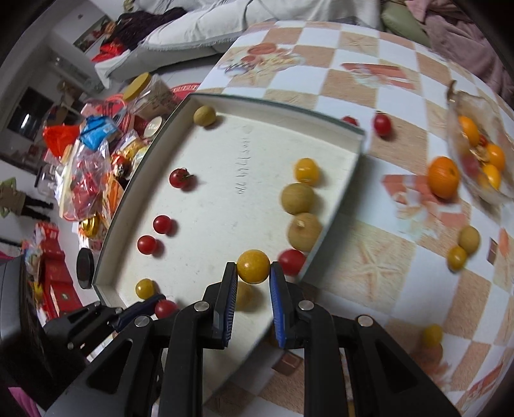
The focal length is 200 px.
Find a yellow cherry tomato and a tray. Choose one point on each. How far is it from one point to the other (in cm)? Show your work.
Yellow cherry tomato: at (252, 262), depth ≈ 11.3 cm
Tray: at (233, 213), depth ≈ 17.9 cm
Gap in the image plane ≈ 3.5 cm
Depth gap = 17.9 - 11.3 = 6.6 cm
Distance = sqrt(gap in the image plane^2 + depth gap^2) = sqrt(3.5^2 + 6.6^2) = 7.5 cm
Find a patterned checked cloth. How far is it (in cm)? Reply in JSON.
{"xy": [388, 271], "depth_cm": 12.8}
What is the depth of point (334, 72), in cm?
18.3
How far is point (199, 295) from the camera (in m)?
0.173
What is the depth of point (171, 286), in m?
0.185
